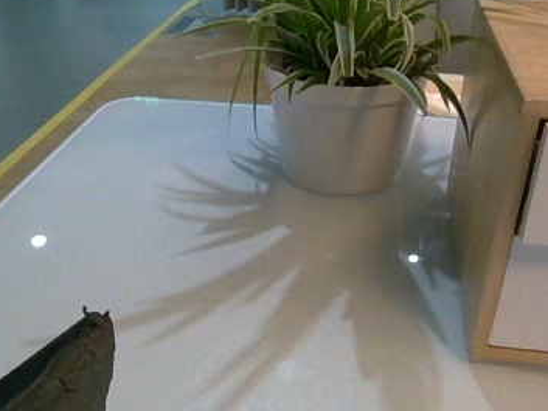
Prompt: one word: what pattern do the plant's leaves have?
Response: striped

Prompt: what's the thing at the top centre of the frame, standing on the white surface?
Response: a potted plant

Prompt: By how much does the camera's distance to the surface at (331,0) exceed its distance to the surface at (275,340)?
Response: approx. 76 millimetres

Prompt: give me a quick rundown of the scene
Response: A potted plant with long green and pale leaves sits on a glossy white surface, casting spiky shadows toward the camera. A wooden unit with white panels stands on the right, and a dark gripper tip pokes in at the bottom left. A yellow line runs along the floor in the upper left.

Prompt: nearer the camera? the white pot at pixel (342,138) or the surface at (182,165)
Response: the white pot at pixel (342,138)

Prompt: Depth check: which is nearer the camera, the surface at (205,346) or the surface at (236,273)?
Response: the surface at (205,346)

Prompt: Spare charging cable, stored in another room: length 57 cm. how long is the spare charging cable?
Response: 57 cm

